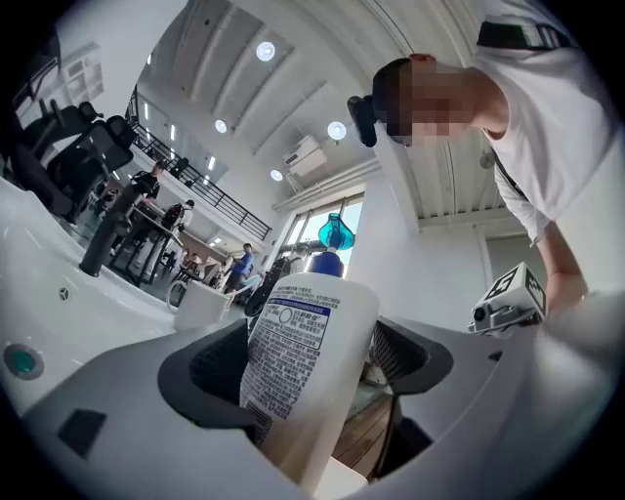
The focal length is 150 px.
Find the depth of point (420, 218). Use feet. Around 7.8 feet.
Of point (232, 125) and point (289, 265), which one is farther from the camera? Point (232, 125).
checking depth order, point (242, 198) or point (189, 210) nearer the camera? Point (189, 210).
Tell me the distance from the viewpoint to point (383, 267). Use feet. Around 8.2 feet.
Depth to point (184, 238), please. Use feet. Around 23.6 feet.
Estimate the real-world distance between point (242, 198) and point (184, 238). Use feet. Around 16.1 feet.
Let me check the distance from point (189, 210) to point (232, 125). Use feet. Around 18.0 feet.
